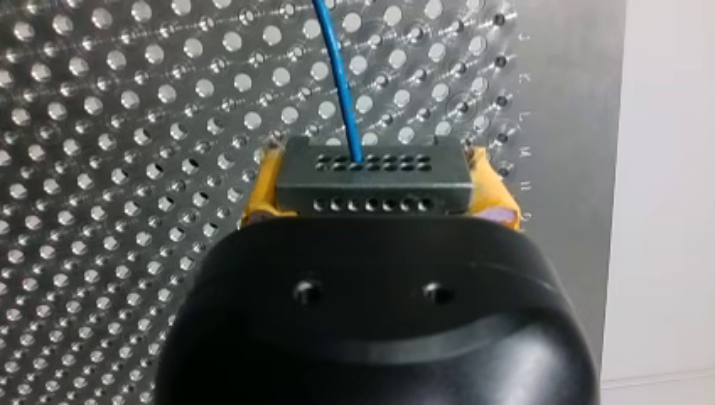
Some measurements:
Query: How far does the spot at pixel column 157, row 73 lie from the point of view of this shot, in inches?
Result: Somewhere near 10.2 in.
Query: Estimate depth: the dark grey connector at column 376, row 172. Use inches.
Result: It's 4.5 in away.
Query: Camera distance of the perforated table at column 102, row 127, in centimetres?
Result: Close to 27.1 cm.
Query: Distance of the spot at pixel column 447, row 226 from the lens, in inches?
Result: 3.1 in.
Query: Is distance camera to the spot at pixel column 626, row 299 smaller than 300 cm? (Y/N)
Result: Y
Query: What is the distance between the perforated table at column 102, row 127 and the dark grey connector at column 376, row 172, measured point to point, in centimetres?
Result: Estimated: 21.4 cm.
